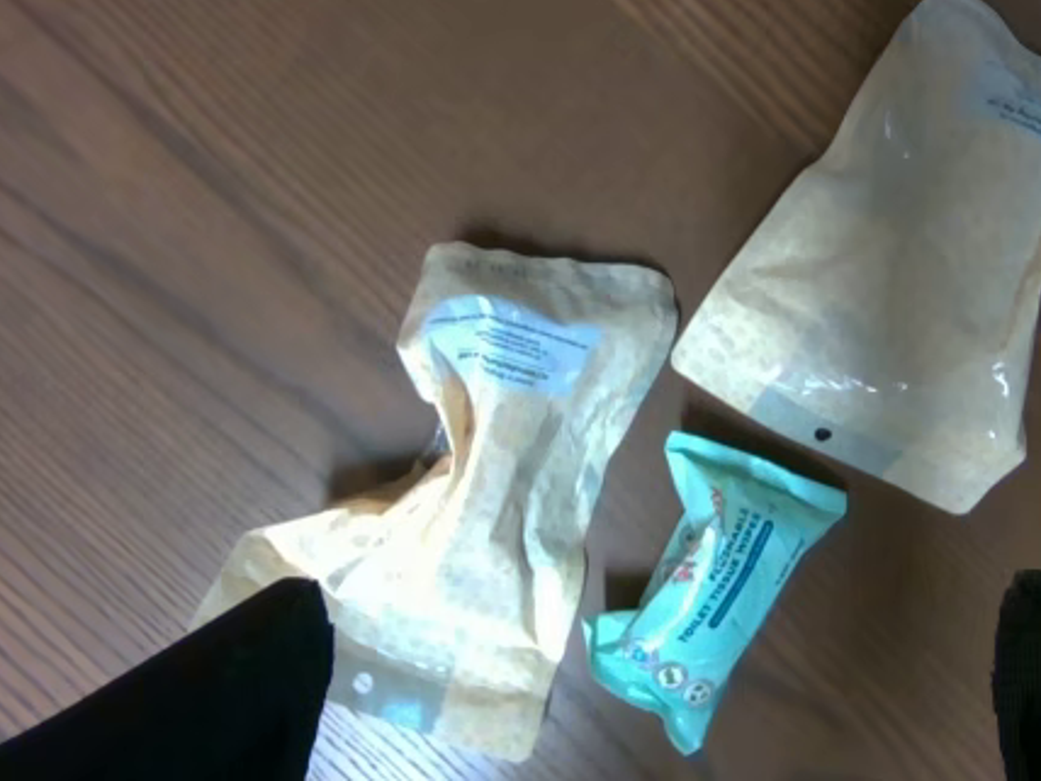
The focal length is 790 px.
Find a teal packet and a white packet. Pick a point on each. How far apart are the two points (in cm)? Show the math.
Teal packet: at (667, 648), depth ~ 32.4 cm
White packet: at (991, 169), depth ~ 32.6 cm
Gap in the image plane ~ 23.9 cm
Depth gap = 32.6 - 32.4 = 0.2 cm
Total distance = sqrt(gap in the image plane**2 + depth gap**2) = sqrt(23.9**2 + 0.2**2) = 23.9 cm
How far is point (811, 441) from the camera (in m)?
0.36
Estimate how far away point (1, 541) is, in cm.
36.5
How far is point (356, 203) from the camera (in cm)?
36.9
